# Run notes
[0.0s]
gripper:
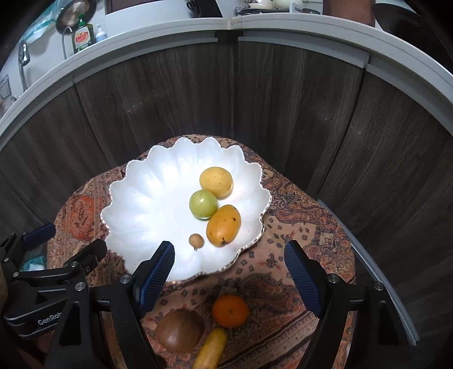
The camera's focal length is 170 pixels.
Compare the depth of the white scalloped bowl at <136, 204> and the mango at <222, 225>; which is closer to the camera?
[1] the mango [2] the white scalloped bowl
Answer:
[1]
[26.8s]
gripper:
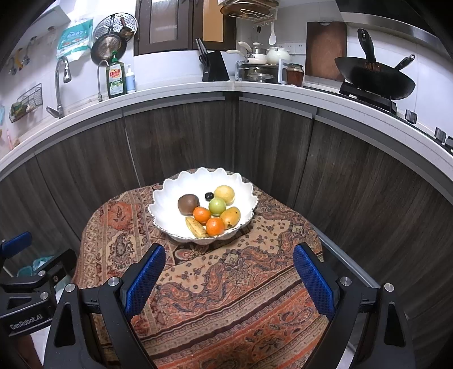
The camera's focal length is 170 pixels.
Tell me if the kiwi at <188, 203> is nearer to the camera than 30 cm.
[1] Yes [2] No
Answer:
[2]
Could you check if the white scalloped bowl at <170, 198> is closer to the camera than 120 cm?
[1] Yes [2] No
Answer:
[1]
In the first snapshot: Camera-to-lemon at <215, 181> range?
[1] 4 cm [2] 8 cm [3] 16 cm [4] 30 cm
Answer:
[4]
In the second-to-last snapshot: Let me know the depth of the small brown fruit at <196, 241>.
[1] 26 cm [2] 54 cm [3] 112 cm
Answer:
[1]
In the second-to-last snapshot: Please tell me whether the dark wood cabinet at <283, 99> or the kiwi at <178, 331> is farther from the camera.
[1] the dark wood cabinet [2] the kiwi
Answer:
[1]
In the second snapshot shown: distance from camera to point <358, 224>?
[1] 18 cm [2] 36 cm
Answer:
[2]
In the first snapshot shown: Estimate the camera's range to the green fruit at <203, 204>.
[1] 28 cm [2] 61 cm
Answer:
[1]
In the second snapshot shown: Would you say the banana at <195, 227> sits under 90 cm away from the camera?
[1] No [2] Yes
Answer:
[2]
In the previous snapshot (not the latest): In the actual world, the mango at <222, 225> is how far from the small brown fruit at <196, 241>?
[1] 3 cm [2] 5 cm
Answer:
[2]
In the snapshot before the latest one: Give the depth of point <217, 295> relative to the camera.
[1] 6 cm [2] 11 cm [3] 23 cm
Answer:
[3]
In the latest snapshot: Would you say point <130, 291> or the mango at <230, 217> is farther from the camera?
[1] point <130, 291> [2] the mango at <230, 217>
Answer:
[2]
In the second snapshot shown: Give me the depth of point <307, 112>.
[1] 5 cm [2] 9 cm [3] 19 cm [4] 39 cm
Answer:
[4]
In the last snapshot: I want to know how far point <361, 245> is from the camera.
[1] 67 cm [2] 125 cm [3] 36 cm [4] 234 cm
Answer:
[3]
